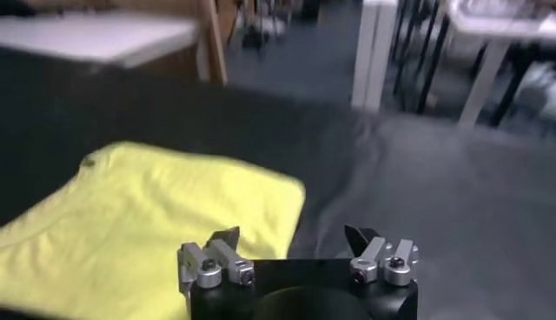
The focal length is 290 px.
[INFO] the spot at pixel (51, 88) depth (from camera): 28 in
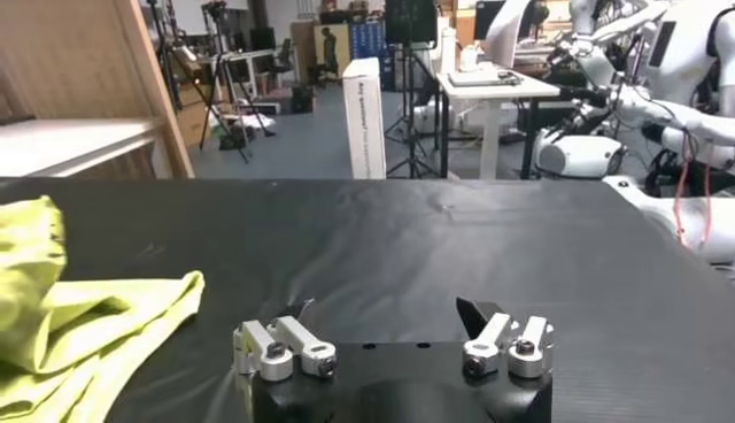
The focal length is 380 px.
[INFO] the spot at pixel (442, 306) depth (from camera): 14 in
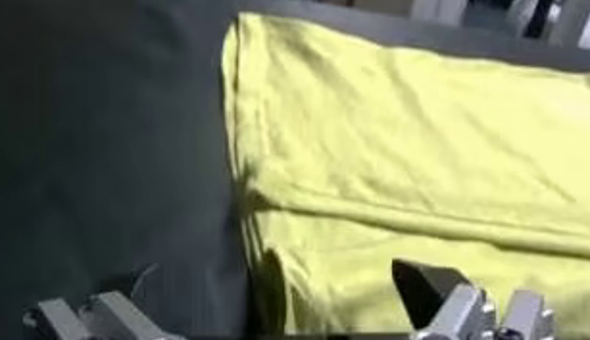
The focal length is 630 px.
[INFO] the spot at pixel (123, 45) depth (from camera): 17 in
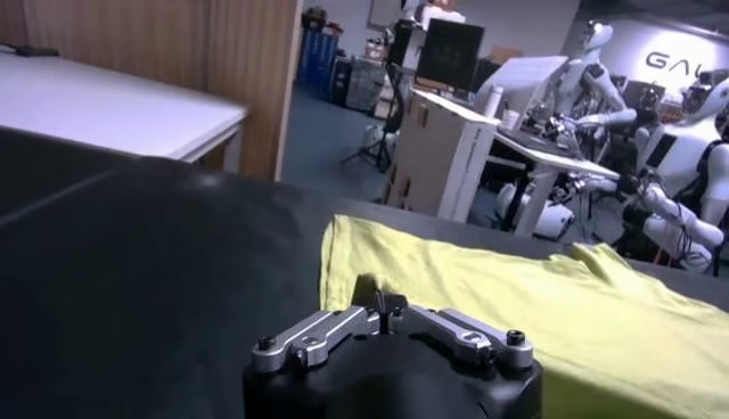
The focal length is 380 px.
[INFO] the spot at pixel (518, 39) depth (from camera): 205 in
